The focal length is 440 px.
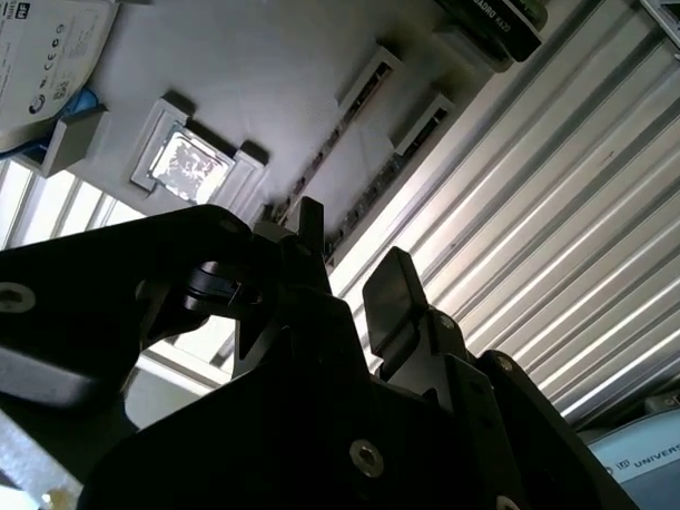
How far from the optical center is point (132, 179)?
9.68 inches

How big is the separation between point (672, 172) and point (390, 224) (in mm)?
170

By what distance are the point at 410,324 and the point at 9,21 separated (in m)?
0.169

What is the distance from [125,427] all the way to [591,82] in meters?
0.268

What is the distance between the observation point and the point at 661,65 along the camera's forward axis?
9.22 inches

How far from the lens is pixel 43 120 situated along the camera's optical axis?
0.671 ft

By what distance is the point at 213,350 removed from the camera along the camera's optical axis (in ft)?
1.077

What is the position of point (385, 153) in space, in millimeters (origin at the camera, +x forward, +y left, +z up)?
(248, -26, 57)

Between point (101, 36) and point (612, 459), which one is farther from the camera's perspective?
point (612, 459)

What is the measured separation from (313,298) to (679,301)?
32.3cm

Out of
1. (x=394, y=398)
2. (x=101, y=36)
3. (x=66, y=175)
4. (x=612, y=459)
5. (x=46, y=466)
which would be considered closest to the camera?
(x=46, y=466)

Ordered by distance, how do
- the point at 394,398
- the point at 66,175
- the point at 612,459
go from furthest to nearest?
the point at 612,459 > the point at 66,175 > the point at 394,398

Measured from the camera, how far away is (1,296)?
65mm

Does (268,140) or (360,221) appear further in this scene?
(360,221)

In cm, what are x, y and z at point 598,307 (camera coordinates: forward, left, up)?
(31.2, -18.3, -3.8)

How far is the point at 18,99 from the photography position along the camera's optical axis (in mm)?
177

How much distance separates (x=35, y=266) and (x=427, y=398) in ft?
0.267

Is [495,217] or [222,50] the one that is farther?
[495,217]

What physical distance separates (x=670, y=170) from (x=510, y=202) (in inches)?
3.71

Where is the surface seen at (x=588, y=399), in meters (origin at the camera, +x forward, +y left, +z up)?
(0.355, -0.201, -0.117)

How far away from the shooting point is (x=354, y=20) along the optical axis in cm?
21.6

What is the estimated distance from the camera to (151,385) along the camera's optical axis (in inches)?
13.58

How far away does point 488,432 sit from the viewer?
0.256 ft
